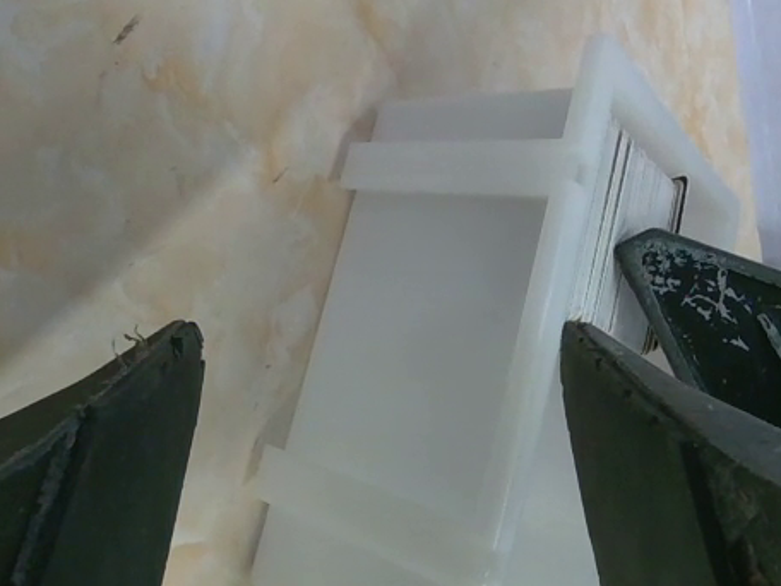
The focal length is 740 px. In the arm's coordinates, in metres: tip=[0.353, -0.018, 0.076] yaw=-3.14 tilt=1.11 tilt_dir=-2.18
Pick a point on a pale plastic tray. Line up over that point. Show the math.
Pale plastic tray: at (423, 556)
Spot straight below the gripper: (200, 311)
Error right in the picture: about 0.011 m
Error up in the picture: about -0.047 m
Picture right, in the arm's axes = (cos(yaw), sin(yaw)) = (cos(-3.14), sin(-3.14)) = (-1.000, -0.002)
Picture up, in the arm's axes = (-sin(yaw), cos(yaw)) = (0.002, -1.000)
Move = error right * picture right + error up * picture up = 0.011 * (-1.000, -0.002) + (-0.047) * (0.002, -1.000) = (-0.011, 0.047) m
Target = tip + move = (0.353, -0.018) + (-0.011, 0.047) = (0.342, 0.029) m
Length of the move = sqrt((-0.011)^2 + 0.047^2) = 0.048 m
Lined up already (within 0.02 m)? 0.048 >= 0.02, so no
